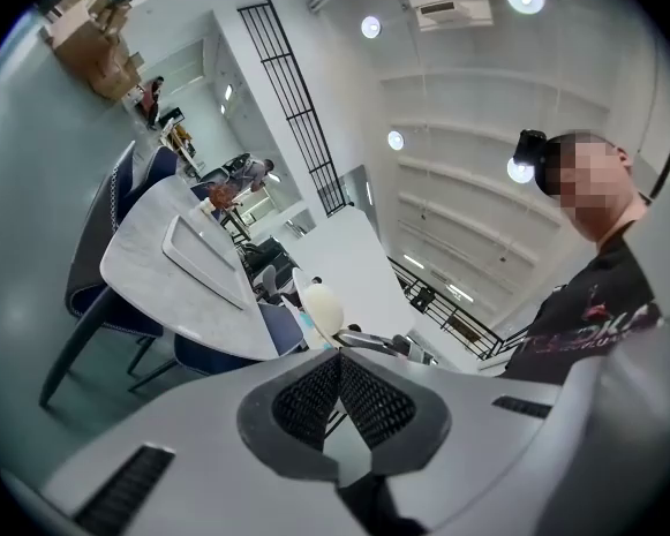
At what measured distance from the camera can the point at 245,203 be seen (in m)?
5.577

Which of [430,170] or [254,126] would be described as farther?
[430,170]

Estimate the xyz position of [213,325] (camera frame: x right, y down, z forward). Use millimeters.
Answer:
(-322, 156, 401)

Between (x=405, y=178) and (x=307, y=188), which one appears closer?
(x=307, y=188)

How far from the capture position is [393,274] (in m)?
3.526

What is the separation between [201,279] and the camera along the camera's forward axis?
465 millimetres

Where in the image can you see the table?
[148, 299]

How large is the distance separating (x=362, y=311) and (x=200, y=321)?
10.070 ft

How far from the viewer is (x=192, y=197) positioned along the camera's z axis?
2.867ft

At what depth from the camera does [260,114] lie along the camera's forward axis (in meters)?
3.070

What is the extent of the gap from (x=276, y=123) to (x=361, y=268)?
398.7cm

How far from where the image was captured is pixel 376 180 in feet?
18.479

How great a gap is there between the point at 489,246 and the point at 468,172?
7.724 ft

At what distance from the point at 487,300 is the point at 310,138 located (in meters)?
8.108

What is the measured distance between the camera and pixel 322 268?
3.957 m

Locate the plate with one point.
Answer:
(322, 306)

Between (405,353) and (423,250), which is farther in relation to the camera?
(423,250)

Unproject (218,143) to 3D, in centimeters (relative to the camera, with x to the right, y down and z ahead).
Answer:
(-392.2, -415.5, 441.1)

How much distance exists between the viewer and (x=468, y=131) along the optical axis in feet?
9.660
